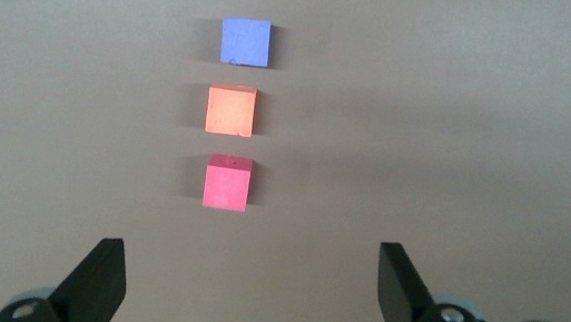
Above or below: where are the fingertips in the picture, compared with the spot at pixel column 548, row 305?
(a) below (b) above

(b) above

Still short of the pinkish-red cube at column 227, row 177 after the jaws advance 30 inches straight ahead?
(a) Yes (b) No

(b) No

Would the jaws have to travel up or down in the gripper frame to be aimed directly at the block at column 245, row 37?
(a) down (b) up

(b) up

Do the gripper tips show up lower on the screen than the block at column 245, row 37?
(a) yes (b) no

(a) yes

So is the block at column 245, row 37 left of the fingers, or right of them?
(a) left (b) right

(a) left

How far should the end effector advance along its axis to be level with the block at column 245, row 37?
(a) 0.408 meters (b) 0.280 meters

(a) 0.408 meters

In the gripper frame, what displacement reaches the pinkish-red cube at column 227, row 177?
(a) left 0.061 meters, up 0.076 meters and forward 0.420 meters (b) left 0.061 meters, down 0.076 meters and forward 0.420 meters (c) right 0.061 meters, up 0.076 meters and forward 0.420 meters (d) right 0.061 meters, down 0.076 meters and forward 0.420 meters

(b) left 0.061 meters, down 0.076 meters and forward 0.420 meters

